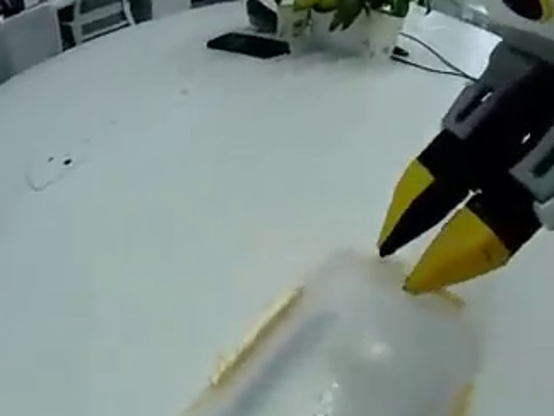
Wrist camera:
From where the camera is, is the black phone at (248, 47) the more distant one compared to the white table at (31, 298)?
Yes
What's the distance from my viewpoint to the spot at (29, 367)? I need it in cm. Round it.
21 centimeters
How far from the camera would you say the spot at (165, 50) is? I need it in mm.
711 millimeters
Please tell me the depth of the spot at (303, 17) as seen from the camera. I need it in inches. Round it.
27 inches
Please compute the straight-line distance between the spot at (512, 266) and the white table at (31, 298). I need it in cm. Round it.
45 centimeters
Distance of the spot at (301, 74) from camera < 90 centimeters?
Yes
